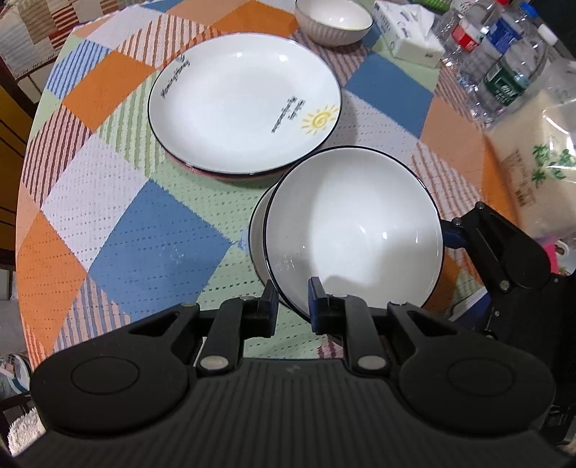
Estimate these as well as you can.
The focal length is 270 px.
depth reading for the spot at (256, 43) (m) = 0.275
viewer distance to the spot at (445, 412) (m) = 0.038
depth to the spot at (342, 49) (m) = 0.356
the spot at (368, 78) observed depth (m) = 0.343
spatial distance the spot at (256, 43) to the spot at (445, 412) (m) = 0.358
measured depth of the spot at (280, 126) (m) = 0.266
